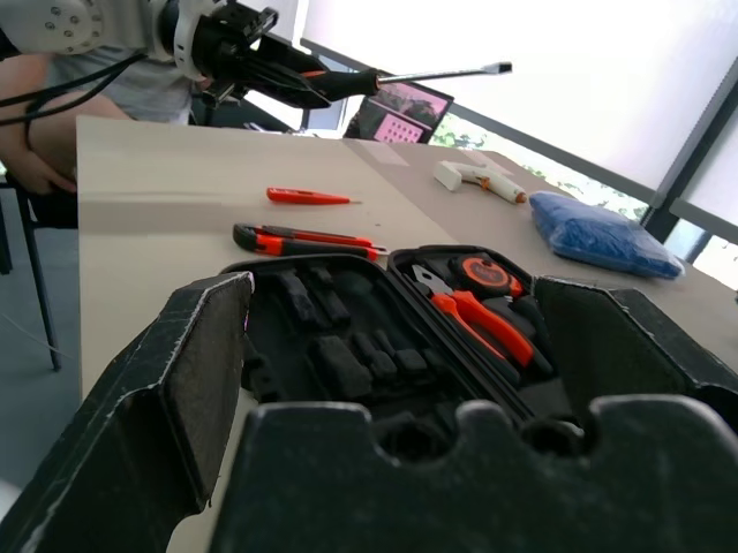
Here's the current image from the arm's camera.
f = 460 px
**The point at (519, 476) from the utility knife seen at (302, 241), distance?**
approx 0.386m

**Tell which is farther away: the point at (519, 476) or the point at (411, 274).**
The point at (411, 274) is farther.

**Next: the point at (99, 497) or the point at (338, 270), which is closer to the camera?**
The point at (99, 497) is closest.

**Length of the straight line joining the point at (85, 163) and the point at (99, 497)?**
The distance is about 0.488m.

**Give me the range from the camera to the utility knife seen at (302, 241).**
It's about 0.420m away.

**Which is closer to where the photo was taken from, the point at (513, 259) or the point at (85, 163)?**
Should be the point at (85, 163).

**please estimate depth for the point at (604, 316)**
0.075m from the camera.

